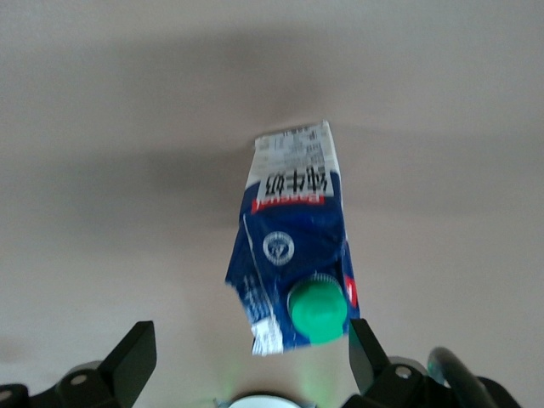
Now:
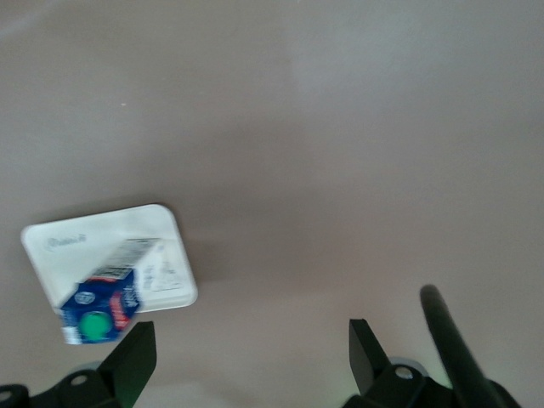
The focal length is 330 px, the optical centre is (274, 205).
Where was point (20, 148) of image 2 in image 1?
out of view
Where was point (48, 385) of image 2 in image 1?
on the gripper
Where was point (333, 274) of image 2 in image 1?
[177, 271]
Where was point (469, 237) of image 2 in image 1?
[371, 252]
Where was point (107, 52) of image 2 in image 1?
out of view
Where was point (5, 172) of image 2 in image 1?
out of view
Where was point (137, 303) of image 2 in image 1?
out of view
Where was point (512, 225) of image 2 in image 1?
[433, 246]
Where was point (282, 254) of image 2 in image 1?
[102, 235]
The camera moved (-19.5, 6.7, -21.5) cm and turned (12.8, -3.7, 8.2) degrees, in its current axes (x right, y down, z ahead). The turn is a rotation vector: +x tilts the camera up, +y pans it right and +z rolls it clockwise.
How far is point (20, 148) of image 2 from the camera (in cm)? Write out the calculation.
Match in image 1: out of view, so can't triangulate
Estimated depth ≈ 58.9 cm
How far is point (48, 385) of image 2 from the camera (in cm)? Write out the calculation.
Match in image 1: it moves with the camera, so can't triangulate
Estimated depth ≈ 77.4 cm
